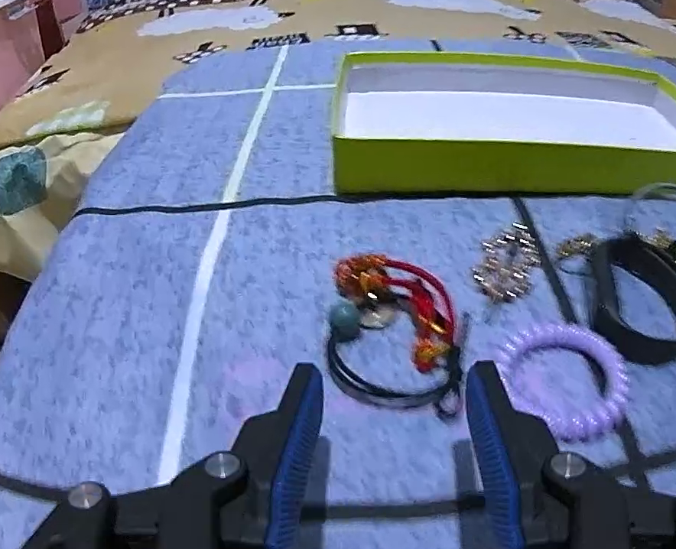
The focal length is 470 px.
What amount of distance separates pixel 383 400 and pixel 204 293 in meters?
0.09

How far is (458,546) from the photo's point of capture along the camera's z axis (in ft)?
0.39

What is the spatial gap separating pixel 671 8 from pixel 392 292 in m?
1.40

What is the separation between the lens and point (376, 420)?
153 mm

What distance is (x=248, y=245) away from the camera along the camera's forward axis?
22.3 cm

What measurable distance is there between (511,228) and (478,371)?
131 millimetres

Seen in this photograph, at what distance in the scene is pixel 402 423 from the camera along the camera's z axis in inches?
5.95

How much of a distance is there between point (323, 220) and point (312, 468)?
5.03 inches

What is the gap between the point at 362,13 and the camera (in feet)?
2.68

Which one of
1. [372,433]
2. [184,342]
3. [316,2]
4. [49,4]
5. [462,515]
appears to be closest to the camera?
[462,515]

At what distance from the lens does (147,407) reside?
0.526ft

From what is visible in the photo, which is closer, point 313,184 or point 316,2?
point 313,184

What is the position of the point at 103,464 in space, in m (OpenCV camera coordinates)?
(-0.085, 0.067, 0.143)

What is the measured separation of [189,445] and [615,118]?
0.36 m

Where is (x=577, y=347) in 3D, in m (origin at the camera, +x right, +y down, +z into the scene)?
(0.090, 0.029, 0.161)

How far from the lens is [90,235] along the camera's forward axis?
0.763 feet

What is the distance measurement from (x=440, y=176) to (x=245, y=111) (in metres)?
0.18

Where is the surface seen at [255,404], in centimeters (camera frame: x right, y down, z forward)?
(-2.9, 4.5, 16.0)

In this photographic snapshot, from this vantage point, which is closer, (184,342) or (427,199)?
(184,342)

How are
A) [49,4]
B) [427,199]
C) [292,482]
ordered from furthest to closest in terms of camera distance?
1. [49,4]
2. [427,199]
3. [292,482]

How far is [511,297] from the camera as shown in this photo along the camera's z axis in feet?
0.61

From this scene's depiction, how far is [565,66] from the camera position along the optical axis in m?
0.32

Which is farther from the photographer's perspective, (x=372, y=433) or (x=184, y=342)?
(x=184, y=342)
